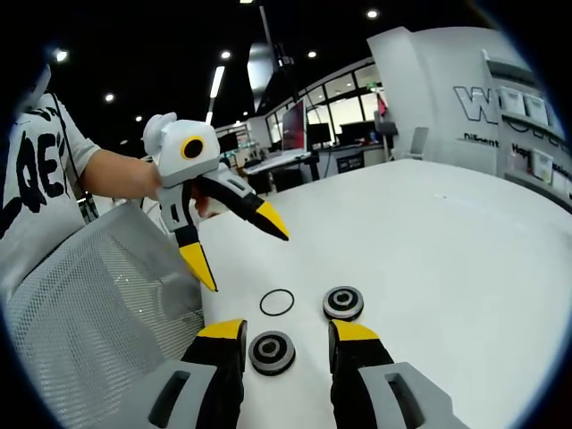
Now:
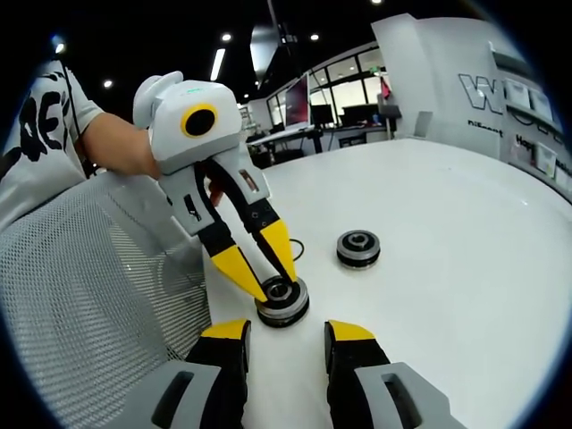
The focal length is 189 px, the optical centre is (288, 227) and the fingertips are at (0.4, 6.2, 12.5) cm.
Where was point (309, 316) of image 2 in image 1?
[296, 366]
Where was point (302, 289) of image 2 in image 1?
[288, 346]
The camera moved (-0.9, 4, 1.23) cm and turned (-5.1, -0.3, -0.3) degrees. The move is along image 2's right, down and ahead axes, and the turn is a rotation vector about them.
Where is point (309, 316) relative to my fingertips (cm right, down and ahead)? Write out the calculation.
Match in image 1: (296, 366)
Lens distortion: too large to triangulate
Depth by eye ≈ 13.2 cm
Right of the camera ≈ 1.6 cm
Down from the camera ≈ 6.8 cm
Offset = (right, down, depth) - fingertips = (1.6, 6.8, 13.2) - (0.4, 6.2, 12.5) = (1.2, 0.6, 0.7) cm
Would the fingertips close on that exact spot? maybe
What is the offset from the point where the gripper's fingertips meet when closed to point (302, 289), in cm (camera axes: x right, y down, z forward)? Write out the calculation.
Match in image 1: (288, 346)
Lens distortion: too large to triangulate
Depth by eye ≈ 13.7 cm
Right of the camera ≈ 1.1 cm
Down from the camera ≈ 4.7 cm
Offset = (right, down, depth) - fingertips = (1.1, 4.7, 13.7) - (0.4, 6.2, 12.5) = (0.7, -1.5, 1.2) cm
Would the fingertips close on that exact spot? maybe
